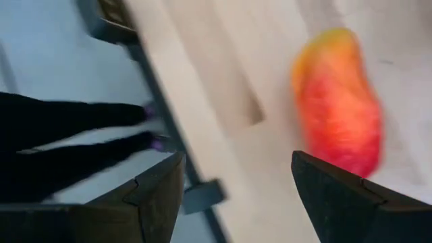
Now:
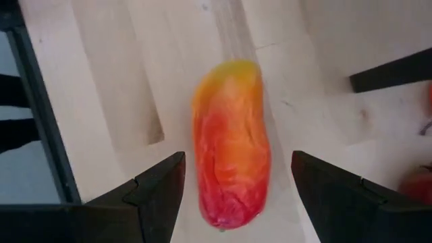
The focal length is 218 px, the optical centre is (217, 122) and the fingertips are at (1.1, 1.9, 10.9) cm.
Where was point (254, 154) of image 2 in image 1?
[363, 112]
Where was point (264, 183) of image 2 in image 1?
[377, 138]
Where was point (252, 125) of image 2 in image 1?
[356, 85]
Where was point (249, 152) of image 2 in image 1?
[357, 111]
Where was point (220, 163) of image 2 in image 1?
[329, 127]
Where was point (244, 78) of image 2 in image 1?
[339, 44]
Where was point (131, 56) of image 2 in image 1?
[226, 52]
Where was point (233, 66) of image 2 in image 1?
[327, 35]
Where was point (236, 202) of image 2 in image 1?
[351, 158]
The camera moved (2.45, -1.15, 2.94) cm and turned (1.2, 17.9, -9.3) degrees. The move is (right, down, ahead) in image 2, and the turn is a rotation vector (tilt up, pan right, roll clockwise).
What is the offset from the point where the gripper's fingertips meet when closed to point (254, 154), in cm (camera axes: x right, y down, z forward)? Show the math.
Same point in image 1: (363, 112)
Lens distortion: small
Corrected for the turn = (363, 112) rotated by (-1.2, -17.9, 9.3) degrees = (279, 133)
Shift in x = 279 - 254 = 25 px
Pixels from centre = 279 - 217 = 62 px
Depth = (focal length * move right - pixels from centre * move ahead) / shift = (218 * 2.45 - 62 * 2.94) / 25 = (534.1 - 182.28) / 25 = 351.82 / 25 = 14.1 cm
Right of the camera = (x - centre x) * depth / focal length = (254 - 217) * 14.1 / 218 = 2.4 cm
Down from the camera = (y - centre y) * depth / focal length = (154 - 122) * 14.1 / 218 = 2.1 cm
From the fingertips = (right, down, depth) - fingertips = (2.4, 2.1, 14.1) - (1.1, 1.9, 10.9) = (1.3, 0.2, 3.2) cm
Between the fingers? no
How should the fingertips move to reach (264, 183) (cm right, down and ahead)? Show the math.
Same point in image 1: (377, 138)
Lens distortion: small
Corrected for the turn = (377, 138) rotated by (-1.2, -17.9, 9.3) degrees = (286, 157)
Shift in y = 157 - 183 = -26 px
Pixels from centre = 157 - 122 = 35 px
Depth = (focal length * move down - pixels from centre * move ahead) / shift = (218 * (-1.15) - 35 * 2.94) / (-26) = (-250.7 - 102.9) / (-26) = -353.6 / (-26) = 13.6 cm
Right of the camera = (x - centre x) * depth / focal length = (264 - 217) * 13.6 / 218 = 2.9 cm
Down from the camera = (y - centre y) * depth / focal length = (183 - 122) * 13.6 / 218 = 3.8 cm
From the fingertips = (right, down, depth) - fingertips = (2.9, 3.8, 13.6) - (1.1, 1.9, 10.9) = (1.8, 1.9, 2.7) cm
Between the fingers? no
